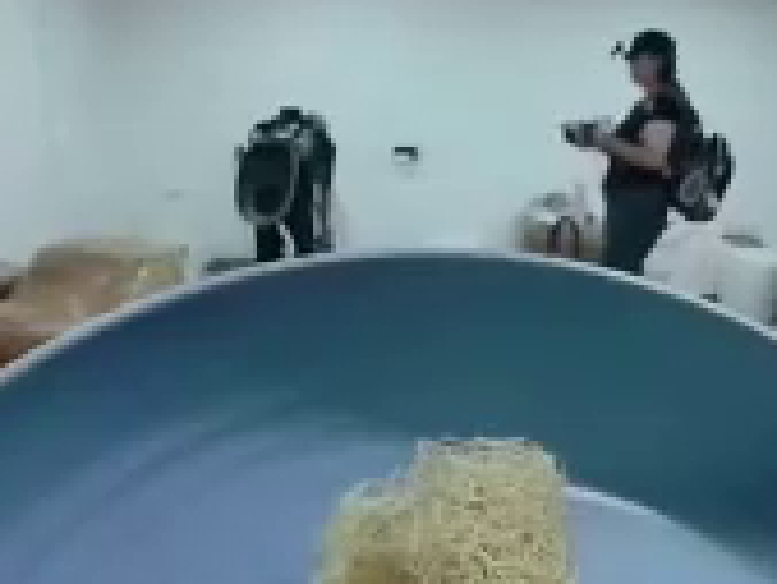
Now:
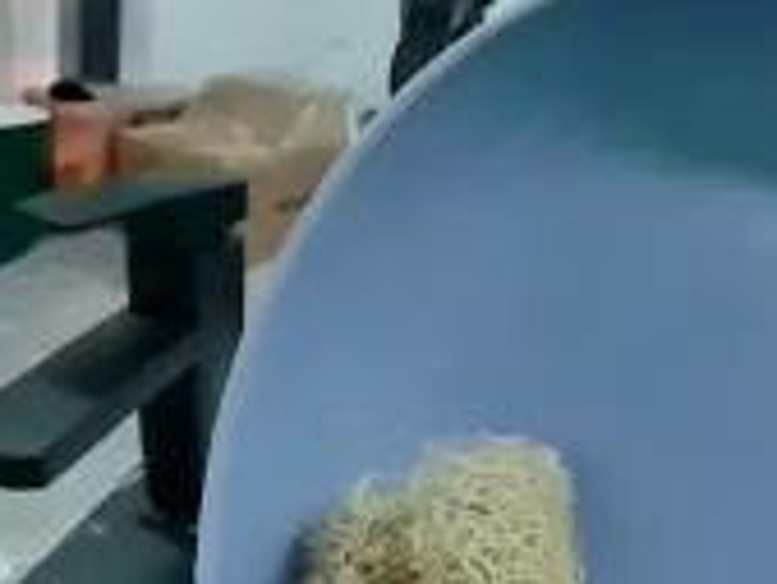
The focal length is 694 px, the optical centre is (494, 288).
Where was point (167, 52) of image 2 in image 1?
out of view
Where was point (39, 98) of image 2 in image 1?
out of view
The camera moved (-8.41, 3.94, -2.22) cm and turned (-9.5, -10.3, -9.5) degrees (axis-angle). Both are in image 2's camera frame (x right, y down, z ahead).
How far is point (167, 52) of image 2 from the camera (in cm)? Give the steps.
Same point in image 1: out of view, so can't triangulate
Depth by eye ~ 364.8 cm
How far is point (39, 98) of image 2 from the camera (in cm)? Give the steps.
Same point in image 1: out of view, so can't triangulate
Depth by eye ~ 246.9 cm
